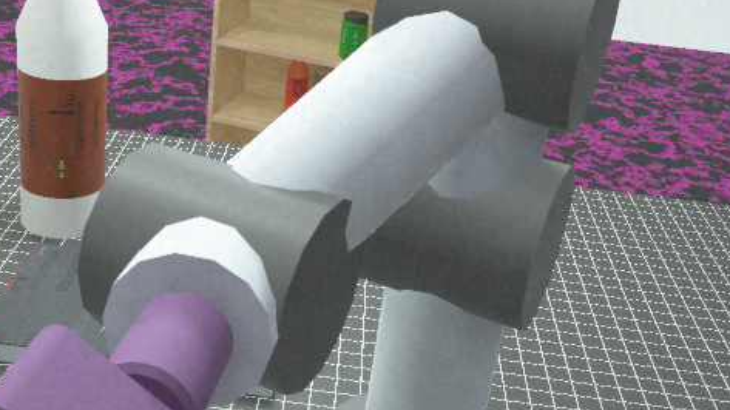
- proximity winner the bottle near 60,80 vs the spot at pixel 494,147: The spot at pixel 494,147
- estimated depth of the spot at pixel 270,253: 42.6 centimeters
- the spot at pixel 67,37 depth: 81.5 centimeters
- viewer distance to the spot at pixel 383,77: 47.7 centimeters
